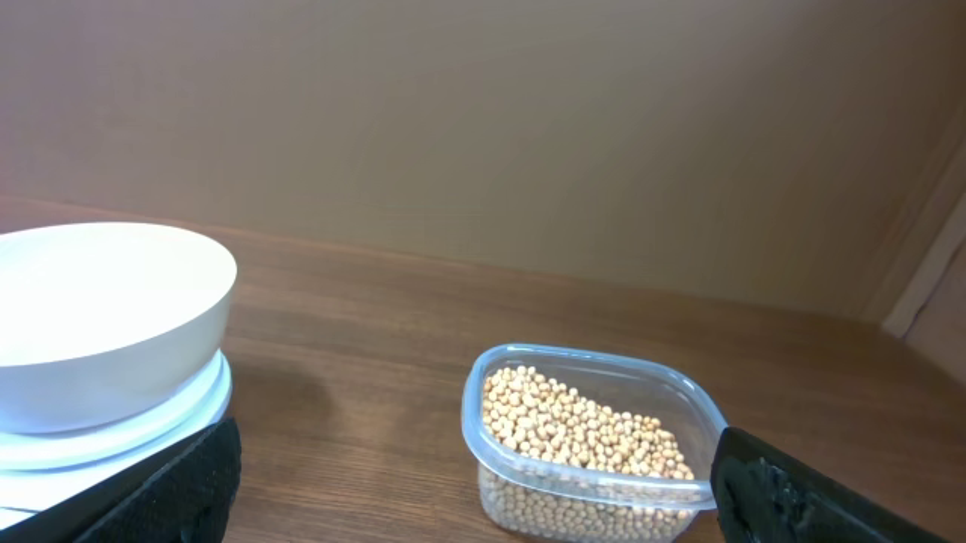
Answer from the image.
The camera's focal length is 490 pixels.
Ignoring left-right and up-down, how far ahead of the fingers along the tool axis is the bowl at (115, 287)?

Estimated 24.4 cm.

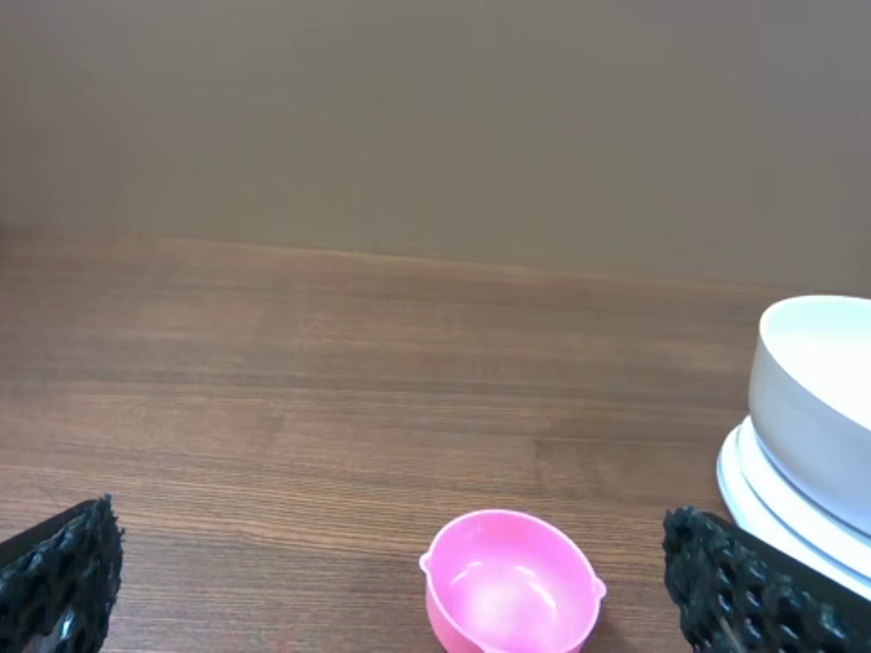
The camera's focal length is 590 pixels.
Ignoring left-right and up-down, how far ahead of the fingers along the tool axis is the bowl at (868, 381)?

Estimated 23.8 cm.

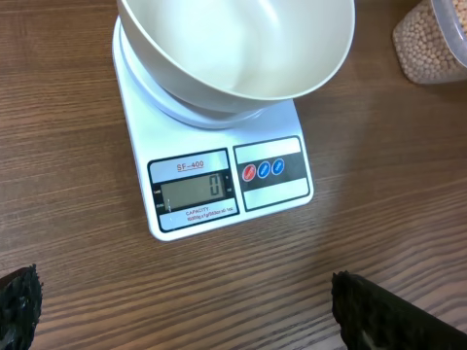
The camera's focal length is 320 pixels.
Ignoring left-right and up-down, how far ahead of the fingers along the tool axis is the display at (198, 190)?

Estimated 14.7 cm.

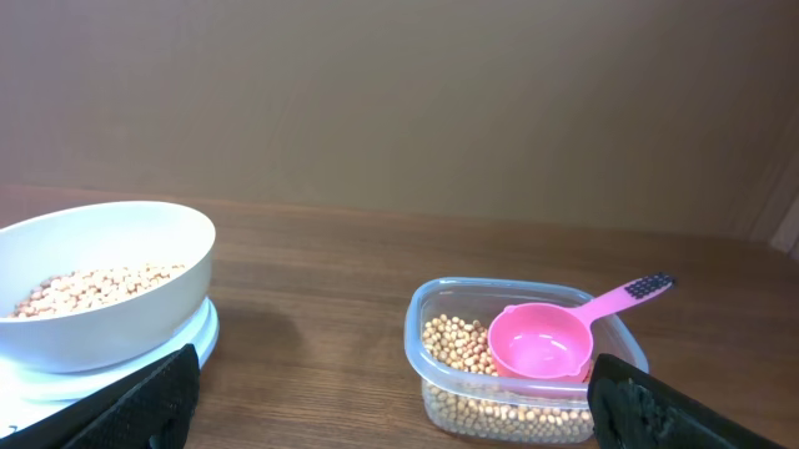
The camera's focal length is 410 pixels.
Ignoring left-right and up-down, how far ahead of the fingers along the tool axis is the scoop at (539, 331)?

Estimated 19.1 cm.

